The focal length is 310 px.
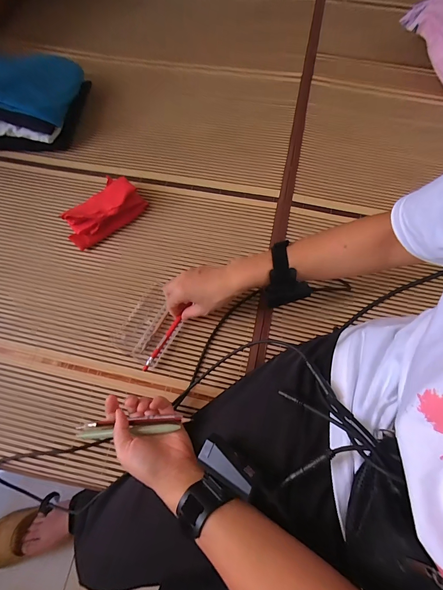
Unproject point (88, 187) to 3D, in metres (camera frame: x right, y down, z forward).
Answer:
(-0.285, -0.230, 0.660)

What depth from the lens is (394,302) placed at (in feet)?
1.36

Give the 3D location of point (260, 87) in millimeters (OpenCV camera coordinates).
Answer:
(94, -502, 746)

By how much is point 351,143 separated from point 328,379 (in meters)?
0.57

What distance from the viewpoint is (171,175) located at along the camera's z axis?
664 millimetres

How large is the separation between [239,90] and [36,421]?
2.673ft

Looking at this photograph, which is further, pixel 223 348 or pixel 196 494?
pixel 223 348

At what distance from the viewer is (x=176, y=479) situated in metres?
0.34

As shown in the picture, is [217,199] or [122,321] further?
[217,199]

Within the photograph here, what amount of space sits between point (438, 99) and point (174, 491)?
97.7 centimetres

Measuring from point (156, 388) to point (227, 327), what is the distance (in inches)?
6.04

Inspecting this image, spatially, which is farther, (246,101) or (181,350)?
(246,101)

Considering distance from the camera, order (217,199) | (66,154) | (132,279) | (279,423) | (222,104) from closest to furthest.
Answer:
1. (279,423)
2. (132,279)
3. (217,199)
4. (66,154)
5. (222,104)

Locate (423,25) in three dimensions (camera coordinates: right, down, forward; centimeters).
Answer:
(46.3, -62.0, 70.9)

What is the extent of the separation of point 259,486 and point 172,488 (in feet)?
0.32

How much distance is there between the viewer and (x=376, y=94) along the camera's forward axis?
0.76 meters

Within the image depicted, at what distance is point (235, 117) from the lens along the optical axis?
774mm

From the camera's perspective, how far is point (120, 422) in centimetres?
38.2

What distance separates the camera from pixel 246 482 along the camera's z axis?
31.1cm

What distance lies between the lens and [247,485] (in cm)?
31.0

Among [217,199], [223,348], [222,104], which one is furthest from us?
[222,104]

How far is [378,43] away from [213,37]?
21.22 inches

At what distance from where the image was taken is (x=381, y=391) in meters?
0.33
